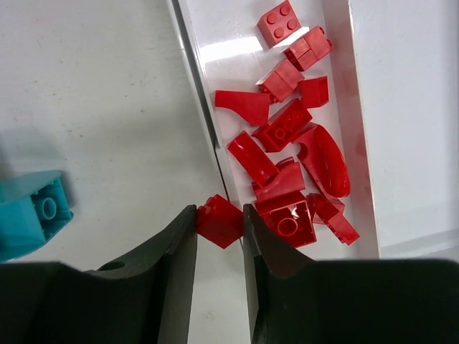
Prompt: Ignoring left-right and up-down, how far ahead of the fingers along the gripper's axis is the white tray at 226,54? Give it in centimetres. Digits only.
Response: 8.1

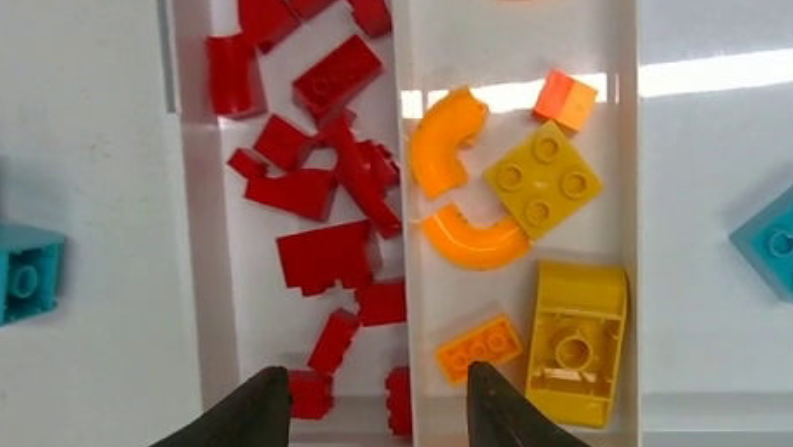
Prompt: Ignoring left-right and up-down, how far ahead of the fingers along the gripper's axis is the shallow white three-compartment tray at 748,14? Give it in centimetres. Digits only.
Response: 15.2

